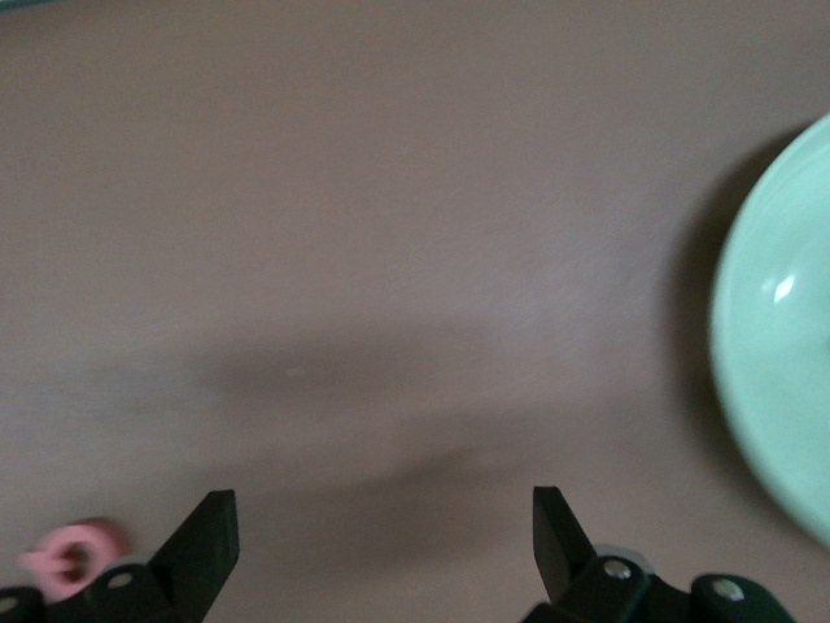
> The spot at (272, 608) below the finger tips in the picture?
Yes.
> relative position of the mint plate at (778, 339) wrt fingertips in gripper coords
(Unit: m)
The fingertips need to go 0.167 meters to the right, 0.043 meters up and 0.054 meters forward.
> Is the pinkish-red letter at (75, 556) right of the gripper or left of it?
The answer is left.
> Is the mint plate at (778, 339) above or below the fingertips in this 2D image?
In the 2D image, the mint plate at (778, 339) is above the fingertips.
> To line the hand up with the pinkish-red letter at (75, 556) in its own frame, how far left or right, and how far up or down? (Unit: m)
The alignment correction needed for the pinkish-red letter at (75, 556) in the gripper frame is 0.143 meters to the left and 0.056 meters down.
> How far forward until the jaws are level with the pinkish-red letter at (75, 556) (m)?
I'd say 0.056 meters.
